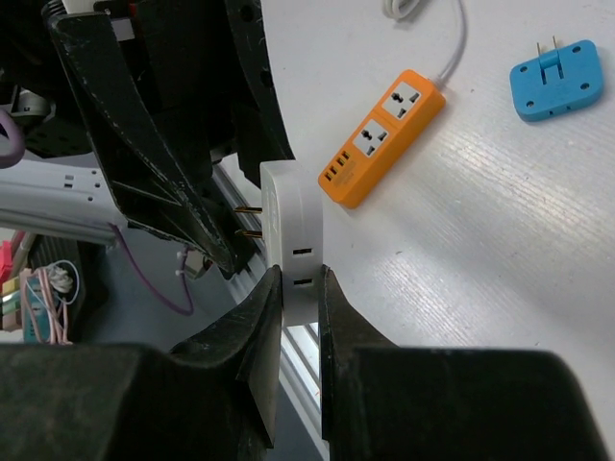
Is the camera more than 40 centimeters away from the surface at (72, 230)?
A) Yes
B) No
A)

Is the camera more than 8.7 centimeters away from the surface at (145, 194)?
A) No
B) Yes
B)

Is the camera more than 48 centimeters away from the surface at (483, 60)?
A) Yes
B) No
B)

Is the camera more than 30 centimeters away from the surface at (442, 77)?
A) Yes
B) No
A)

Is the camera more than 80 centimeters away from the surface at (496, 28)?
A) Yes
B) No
B)

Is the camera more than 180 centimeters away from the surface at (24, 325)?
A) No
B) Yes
A)

